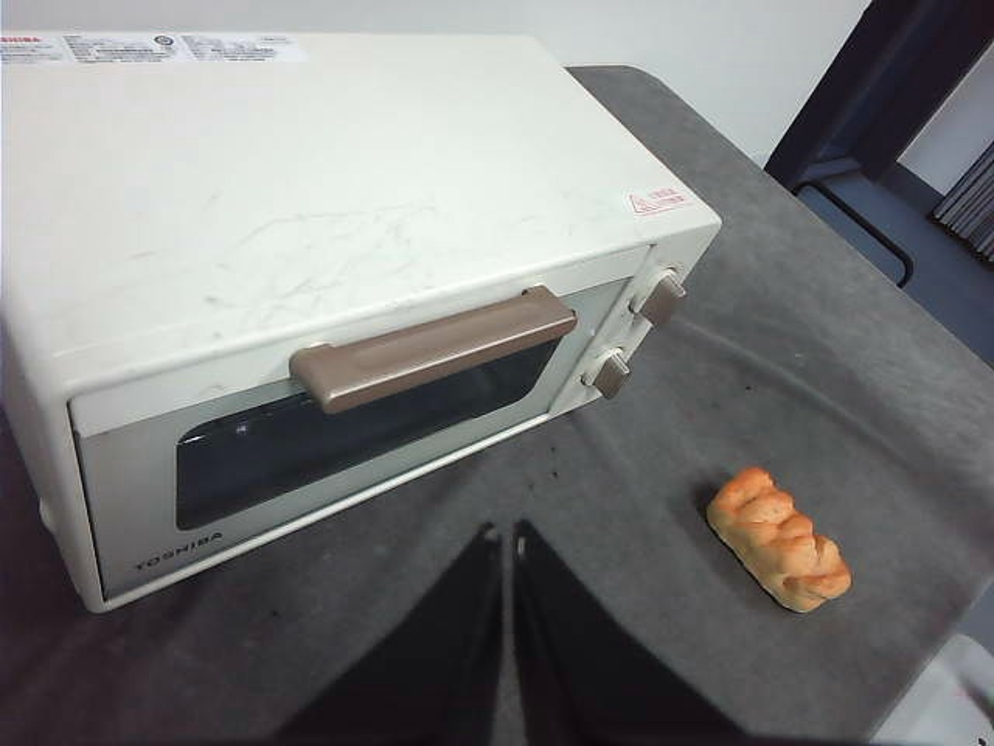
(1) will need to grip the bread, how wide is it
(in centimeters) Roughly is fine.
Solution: 6
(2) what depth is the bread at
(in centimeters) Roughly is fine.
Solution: 50
